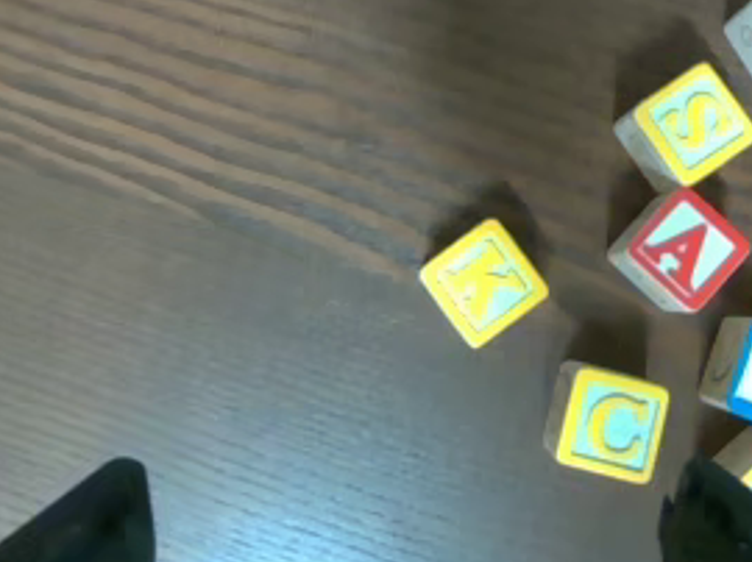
the yellow cube near [483, 279] - width = 1.2 inches
